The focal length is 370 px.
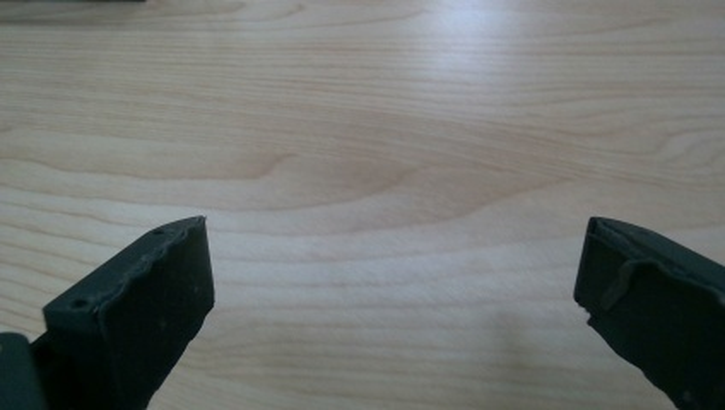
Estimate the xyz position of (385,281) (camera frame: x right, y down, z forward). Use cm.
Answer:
(0.8, 2.6, 12.7)

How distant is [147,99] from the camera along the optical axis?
0.574 feet

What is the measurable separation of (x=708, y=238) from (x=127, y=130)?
232mm

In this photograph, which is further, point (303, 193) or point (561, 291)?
point (303, 193)

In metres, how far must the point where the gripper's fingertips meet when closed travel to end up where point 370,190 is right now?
0.034

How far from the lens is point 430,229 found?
135 millimetres

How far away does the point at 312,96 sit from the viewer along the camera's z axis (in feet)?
0.553

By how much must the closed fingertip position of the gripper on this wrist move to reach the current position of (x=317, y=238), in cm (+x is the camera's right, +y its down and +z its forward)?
(-2.5, 0.6, 2.4)

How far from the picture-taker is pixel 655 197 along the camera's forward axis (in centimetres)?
13.4

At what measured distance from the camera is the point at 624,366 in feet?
0.362

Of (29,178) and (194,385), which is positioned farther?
(29,178)

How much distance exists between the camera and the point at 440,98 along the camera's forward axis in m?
0.163

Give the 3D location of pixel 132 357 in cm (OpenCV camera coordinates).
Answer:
(-3.8, 2.5, 6.1)

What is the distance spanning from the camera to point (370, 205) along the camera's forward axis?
0.141 metres

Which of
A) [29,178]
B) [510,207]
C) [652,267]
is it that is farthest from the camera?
[29,178]

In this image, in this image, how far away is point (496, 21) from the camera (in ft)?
0.600

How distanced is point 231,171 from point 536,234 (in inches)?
4.70

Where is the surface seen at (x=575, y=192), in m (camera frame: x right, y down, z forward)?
(0.079, -0.005, 0.137)

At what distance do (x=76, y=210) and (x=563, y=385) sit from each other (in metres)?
0.186

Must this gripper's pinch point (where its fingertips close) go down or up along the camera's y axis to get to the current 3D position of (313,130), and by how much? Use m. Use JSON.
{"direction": "up", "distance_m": 0.038}

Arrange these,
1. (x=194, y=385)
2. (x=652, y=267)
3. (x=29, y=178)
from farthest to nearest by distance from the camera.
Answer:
(x=29, y=178) > (x=194, y=385) > (x=652, y=267)

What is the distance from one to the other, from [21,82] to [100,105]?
50 millimetres

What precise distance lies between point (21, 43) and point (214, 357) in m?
0.210

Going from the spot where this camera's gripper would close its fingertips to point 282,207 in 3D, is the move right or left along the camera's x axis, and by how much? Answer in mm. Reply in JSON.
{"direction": "left", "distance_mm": 39}

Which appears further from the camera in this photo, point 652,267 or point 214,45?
point 214,45

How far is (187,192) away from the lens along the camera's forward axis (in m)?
0.149

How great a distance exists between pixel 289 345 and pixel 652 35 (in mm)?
208
